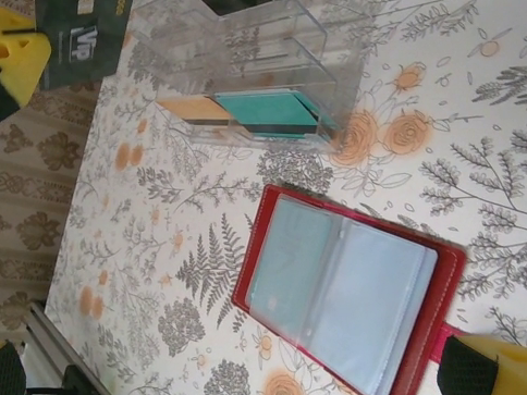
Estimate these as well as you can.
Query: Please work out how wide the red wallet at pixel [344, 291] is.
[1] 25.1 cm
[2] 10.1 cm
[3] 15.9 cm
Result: 2
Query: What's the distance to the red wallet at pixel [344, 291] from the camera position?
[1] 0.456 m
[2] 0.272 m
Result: 2
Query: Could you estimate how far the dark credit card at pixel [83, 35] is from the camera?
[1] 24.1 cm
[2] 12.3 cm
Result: 1
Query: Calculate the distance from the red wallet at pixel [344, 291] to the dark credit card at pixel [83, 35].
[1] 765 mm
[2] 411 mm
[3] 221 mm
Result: 3
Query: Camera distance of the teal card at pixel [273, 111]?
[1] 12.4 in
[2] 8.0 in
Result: 1
